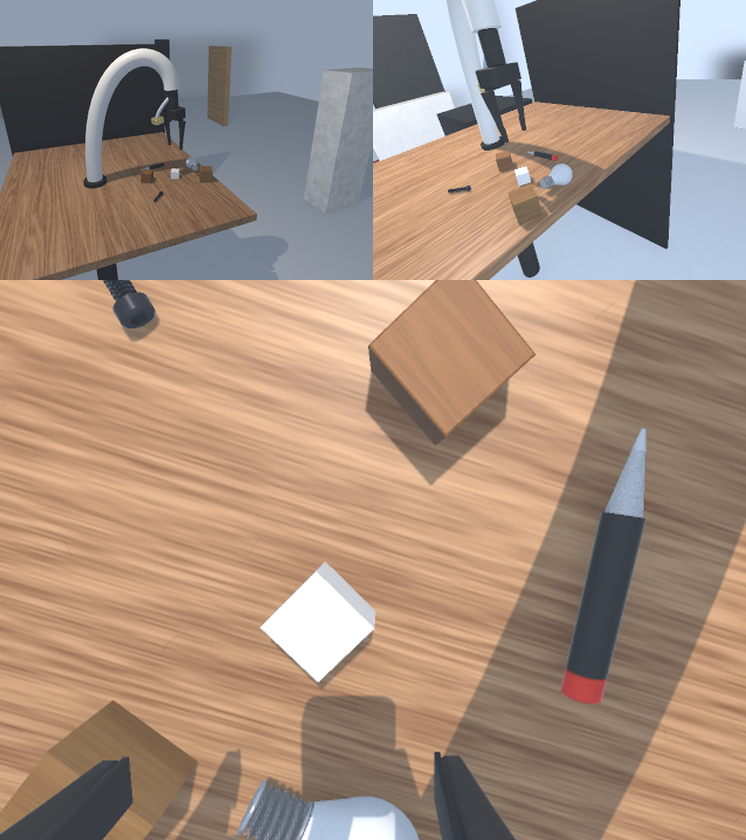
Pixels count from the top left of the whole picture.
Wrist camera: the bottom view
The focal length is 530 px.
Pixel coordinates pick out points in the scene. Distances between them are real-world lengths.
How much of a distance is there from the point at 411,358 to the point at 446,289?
0.026 meters

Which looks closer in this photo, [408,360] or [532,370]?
[408,360]

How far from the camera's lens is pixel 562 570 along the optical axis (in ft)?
0.808

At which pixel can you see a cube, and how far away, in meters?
[322, 622], 0.218 meters

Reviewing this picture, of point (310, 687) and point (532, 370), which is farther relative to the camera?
point (310, 687)

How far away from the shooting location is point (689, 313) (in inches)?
9.08

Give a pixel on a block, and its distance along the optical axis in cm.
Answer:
[448,353], 19.4 cm

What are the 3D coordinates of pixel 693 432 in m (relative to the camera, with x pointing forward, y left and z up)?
(0.237, -0.144, 0.057)

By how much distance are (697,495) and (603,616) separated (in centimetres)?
7.2

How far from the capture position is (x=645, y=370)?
0.768ft

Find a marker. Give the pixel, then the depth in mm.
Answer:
(607, 584), 229 mm

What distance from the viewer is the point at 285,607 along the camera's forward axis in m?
0.217

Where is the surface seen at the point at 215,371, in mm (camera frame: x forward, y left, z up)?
(238, 70, 83)

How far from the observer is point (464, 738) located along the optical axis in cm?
25.8

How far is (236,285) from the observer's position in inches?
9.20

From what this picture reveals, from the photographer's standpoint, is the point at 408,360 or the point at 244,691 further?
the point at 244,691

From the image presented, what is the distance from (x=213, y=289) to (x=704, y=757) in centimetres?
32.0

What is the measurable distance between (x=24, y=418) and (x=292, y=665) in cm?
16.6

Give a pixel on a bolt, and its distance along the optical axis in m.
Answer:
[120,286], 0.224 m

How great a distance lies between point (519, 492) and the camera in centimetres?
24.2

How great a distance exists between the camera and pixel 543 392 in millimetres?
236
